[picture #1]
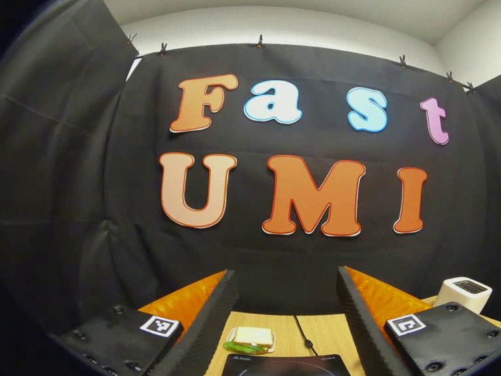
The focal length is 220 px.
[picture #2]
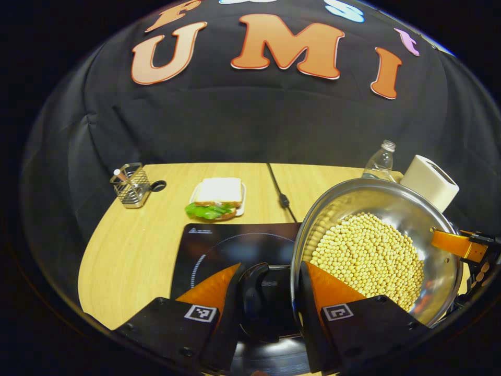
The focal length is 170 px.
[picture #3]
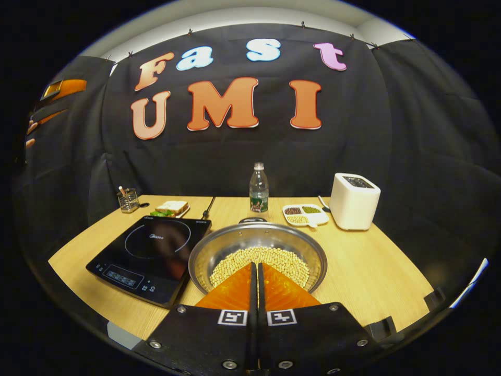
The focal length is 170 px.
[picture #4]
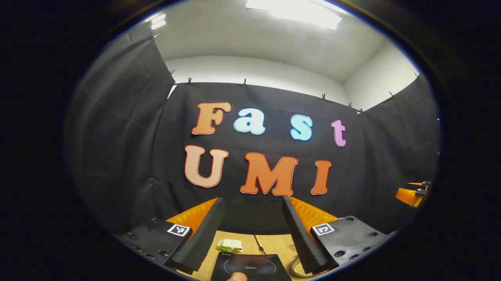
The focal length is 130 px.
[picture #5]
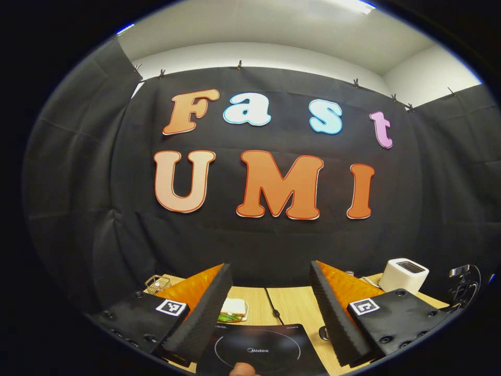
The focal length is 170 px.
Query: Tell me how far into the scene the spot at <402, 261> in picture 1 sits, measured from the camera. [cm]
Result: 61.8 cm
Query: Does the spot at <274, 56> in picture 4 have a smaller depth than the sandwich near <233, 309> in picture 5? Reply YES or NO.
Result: NO
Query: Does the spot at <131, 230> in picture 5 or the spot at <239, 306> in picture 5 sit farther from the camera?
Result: the spot at <131, 230> in picture 5
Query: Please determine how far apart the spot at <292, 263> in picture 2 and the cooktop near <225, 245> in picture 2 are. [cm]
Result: 17.7 cm
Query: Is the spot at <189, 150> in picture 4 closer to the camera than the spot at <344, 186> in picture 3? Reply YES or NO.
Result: NO
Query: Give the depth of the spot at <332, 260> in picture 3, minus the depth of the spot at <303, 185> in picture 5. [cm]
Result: -32.5 cm
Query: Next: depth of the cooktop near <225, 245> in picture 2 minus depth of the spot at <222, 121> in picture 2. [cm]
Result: -24.2 cm
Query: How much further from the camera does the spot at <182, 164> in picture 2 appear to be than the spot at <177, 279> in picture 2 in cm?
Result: 39.1 cm
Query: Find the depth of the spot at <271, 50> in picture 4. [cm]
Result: 220.0 cm
